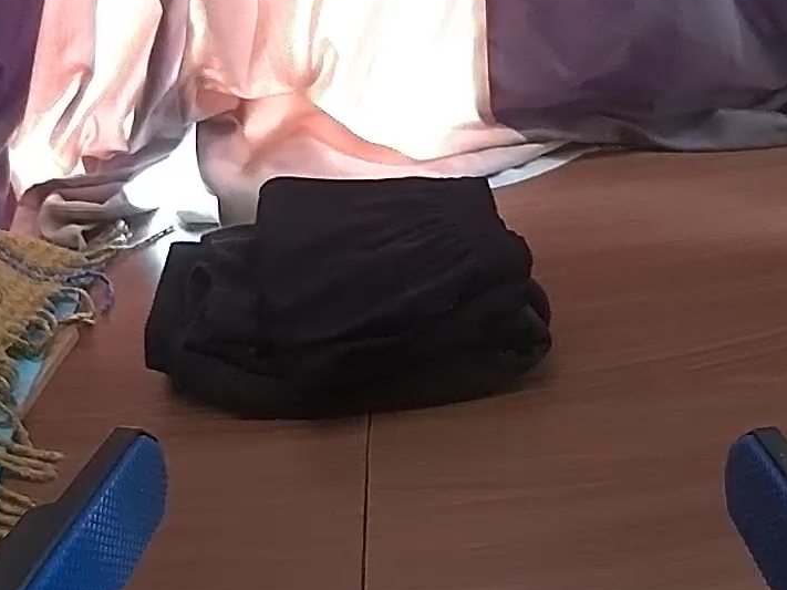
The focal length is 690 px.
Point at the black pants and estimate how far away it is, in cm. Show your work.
Position in the image: (349, 308)
Edges: (154, 298), (547, 298)
Size in pixels = 547 − 154 = 393 px
Actual size ≈ 26.2 cm
Distance from the camera = focal length × actual size ÷ size in pixels = 690 × 26.2 ÷ 393 = 46.0 cm
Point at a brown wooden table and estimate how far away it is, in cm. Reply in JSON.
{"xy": [731, 330], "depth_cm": 46.7}
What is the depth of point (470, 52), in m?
0.701
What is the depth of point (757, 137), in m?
0.747
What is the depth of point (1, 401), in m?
0.413
